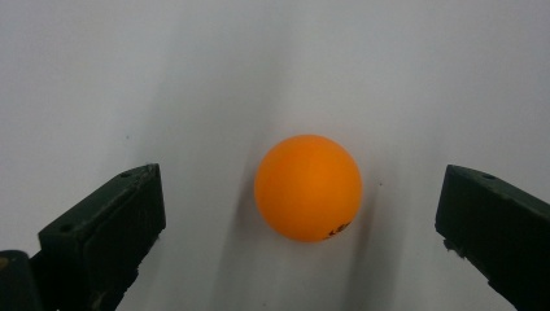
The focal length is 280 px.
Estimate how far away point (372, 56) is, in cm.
13.8
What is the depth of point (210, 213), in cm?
13.6
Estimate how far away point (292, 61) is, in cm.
14.4
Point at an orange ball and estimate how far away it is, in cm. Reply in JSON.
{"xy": [309, 188], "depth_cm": 9.5}
